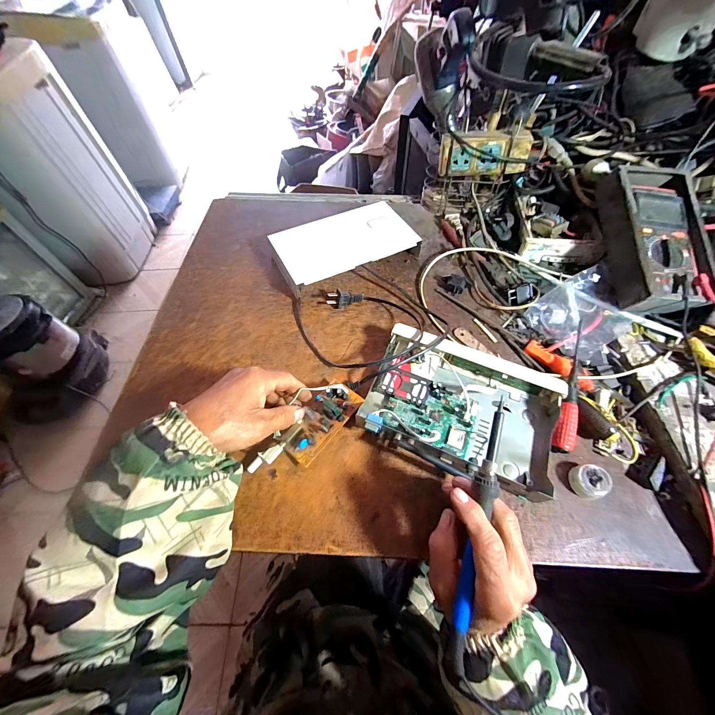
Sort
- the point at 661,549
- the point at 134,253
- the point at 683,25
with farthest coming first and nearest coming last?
1. the point at 134,253
2. the point at 683,25
3. the point at 661,549

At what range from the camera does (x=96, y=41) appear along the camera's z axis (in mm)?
1537

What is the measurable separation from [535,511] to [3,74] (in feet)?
6.92

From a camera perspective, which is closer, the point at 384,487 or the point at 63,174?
the point at 384,487

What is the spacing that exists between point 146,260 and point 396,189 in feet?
4.60

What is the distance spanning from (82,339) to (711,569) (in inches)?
70.59

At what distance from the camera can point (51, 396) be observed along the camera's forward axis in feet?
3.90

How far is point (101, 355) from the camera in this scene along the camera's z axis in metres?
1.34

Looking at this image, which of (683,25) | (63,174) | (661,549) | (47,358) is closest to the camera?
(661,549)

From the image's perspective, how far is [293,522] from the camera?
13.01 inches

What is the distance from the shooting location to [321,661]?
1.338ft

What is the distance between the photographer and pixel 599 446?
1.238ft

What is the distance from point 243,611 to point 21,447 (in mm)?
1004

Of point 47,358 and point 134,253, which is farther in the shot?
point 134,253

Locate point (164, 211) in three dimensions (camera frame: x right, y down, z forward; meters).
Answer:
(-1.161, -0.874, 1.895)

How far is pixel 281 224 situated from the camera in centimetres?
59.2

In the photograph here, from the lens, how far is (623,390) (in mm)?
407

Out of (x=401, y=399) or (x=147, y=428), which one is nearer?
(x=147, y=428)

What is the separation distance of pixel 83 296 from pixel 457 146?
186.2 cm

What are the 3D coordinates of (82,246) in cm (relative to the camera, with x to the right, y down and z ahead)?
(-127.5, -51.1, 146.0)

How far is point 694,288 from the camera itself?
0.42 m

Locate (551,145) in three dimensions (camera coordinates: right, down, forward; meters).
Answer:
(0.333, -0.364, 0.542)

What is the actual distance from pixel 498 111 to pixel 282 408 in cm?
55.3
